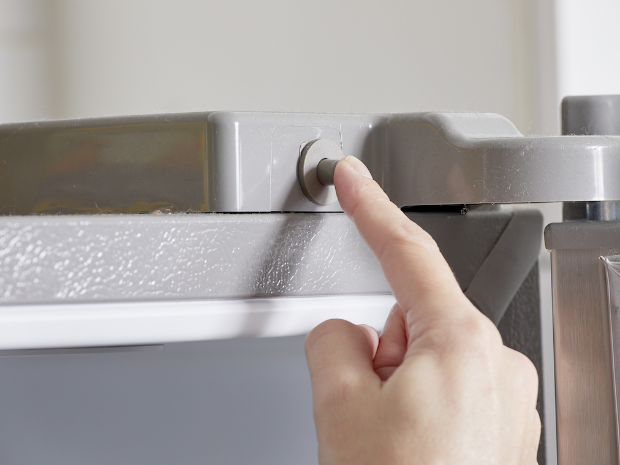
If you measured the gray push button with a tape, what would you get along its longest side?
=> 26 mm
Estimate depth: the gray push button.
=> 329 mm
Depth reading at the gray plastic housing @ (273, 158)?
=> 323 mm
